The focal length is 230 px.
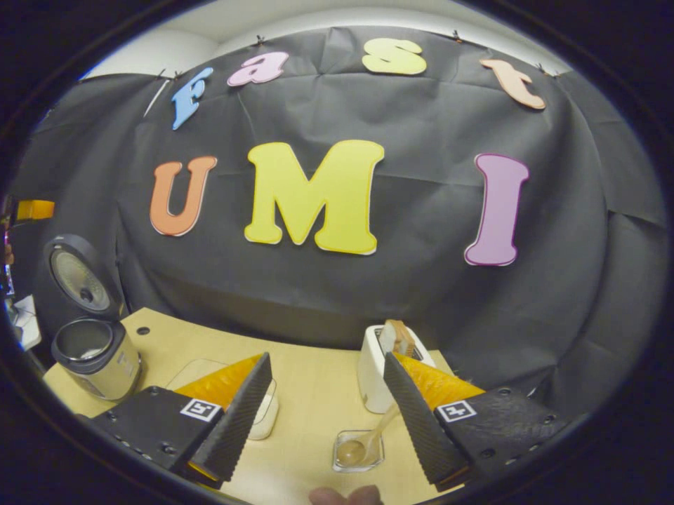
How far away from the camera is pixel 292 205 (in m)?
0.552

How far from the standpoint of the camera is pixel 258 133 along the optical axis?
0.555 meters

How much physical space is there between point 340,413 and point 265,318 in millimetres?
372

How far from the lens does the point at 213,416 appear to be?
0.174ft

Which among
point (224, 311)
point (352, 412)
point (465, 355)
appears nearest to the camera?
point (352, 412)

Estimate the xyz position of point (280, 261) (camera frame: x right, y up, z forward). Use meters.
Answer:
(-0.144, -0.023, 0.582)

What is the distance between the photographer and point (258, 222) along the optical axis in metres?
0.583

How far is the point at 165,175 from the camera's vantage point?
2.096 ft

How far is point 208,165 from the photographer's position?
606mm

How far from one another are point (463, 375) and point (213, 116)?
1266 millimetres

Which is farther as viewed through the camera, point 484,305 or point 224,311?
point 224,311

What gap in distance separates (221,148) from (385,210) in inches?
21.39

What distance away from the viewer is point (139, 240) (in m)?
0.693

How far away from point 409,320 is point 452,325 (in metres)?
0.130

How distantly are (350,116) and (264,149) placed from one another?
9.77 inches

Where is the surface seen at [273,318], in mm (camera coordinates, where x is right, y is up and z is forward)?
(-181, -210, 619)

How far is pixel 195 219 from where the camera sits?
630 millimetres

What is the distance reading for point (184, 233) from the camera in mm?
643

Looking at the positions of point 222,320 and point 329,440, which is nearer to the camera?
point 329,440

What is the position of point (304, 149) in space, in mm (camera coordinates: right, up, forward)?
(-78, 298, 531)

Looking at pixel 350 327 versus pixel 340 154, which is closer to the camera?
pixel 340 154

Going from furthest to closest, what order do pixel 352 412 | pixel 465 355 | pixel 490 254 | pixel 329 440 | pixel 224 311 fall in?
pixel 224 311 > pixel 465 355 > pixel 490 254 > pixel 352 412 > pixel 329 440

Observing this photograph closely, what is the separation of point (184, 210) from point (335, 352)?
70.8 centimetres
